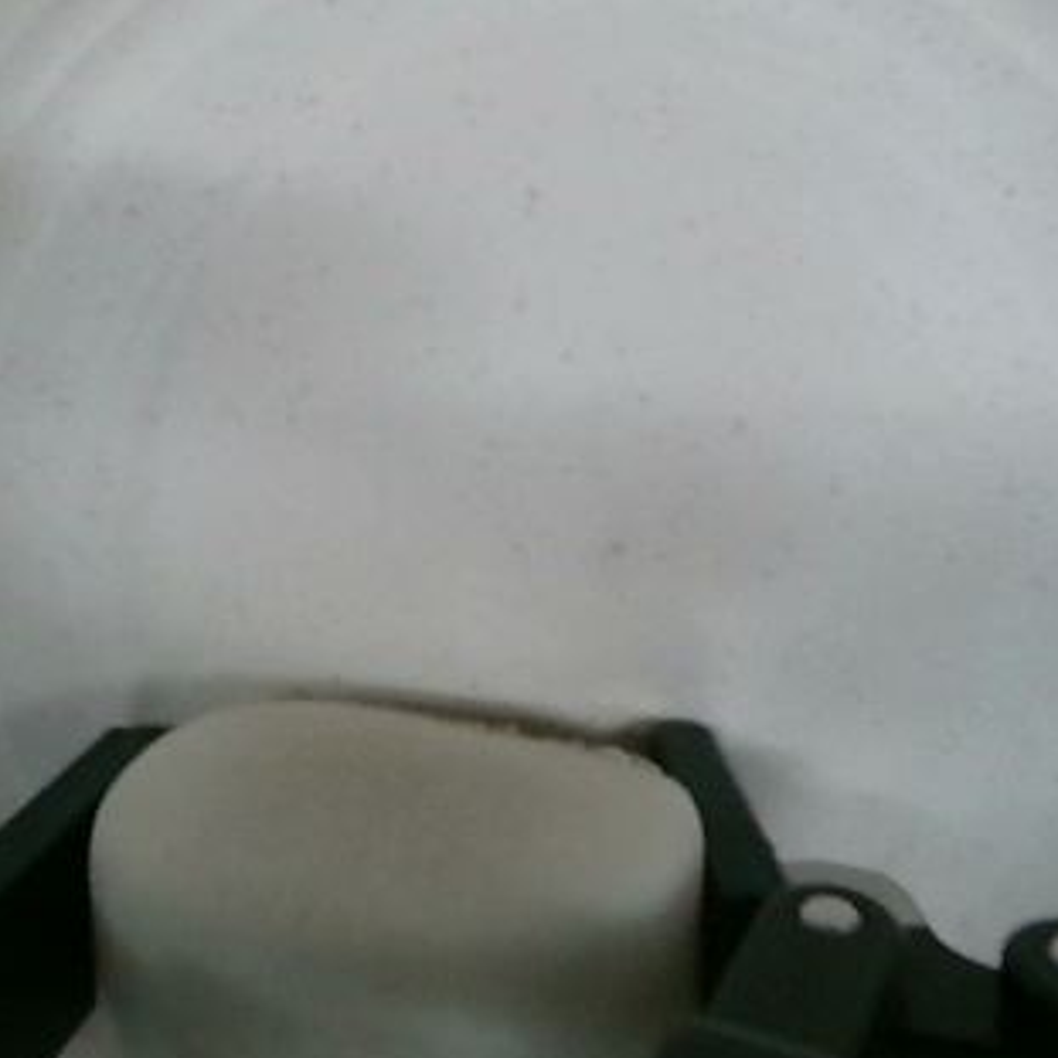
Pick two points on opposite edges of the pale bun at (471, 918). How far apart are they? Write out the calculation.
Real span ≈ 5.5 cm
Opposite edges: (96, 918), (695, 918)
Span in pixels = 695 - 96 = 599 px
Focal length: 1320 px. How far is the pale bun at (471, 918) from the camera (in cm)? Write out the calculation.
Distance from the camera = focal length · real span / span in pixels = 1320 · 5.5 / 599 = 12.1 cm
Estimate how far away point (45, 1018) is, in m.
0.124
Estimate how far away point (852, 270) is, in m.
0.144
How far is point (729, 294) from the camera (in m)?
0.144
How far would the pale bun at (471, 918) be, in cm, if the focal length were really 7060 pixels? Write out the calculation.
Distance from the camera = focal length · real span / span in pixels = 7060 · 5.5 / 599 = 64.8 cm
